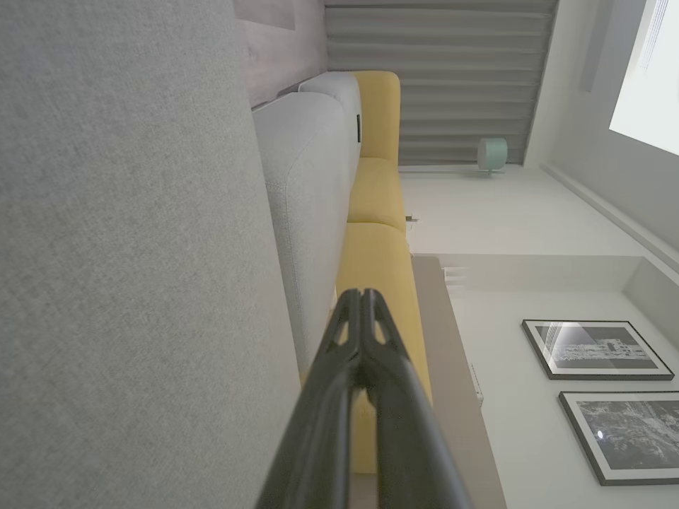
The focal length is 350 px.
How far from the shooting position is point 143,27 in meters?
0.190

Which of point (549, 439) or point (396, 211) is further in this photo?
point (396, 211)

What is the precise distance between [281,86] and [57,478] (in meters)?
1.941

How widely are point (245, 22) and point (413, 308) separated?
4.019 ft

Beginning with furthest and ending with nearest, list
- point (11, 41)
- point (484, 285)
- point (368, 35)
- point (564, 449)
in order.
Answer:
point (368, 35) > point (484, 285) > point (564, 449) > point (11, 41)

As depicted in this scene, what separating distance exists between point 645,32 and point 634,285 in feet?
5.996

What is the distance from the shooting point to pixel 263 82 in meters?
1.528

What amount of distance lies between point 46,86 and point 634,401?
207.3 centimetres

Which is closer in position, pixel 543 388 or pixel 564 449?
pixel 564 449

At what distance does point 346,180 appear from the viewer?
1446 mm

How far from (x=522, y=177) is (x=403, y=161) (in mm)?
1235

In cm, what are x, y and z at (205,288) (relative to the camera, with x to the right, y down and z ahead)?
(-9.4, 2.4, 24.7)

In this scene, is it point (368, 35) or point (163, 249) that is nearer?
point (163, 249)

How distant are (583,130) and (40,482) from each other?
3955 millimetres

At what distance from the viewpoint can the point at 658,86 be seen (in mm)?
2240

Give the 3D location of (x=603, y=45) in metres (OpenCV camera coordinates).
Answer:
(2.249, -1.792, 2.802)

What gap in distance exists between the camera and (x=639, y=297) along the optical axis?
6.551 ft

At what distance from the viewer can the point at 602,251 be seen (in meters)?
2.071

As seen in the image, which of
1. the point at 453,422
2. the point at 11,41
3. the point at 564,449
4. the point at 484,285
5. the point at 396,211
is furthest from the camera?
the point at 484,285

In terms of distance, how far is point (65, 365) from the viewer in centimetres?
14.2

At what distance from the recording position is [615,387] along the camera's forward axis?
4.940 feet

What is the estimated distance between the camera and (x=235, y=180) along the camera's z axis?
309 millimetres

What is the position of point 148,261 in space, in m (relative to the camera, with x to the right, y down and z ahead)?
(-0.102, 0.004, 0.190)
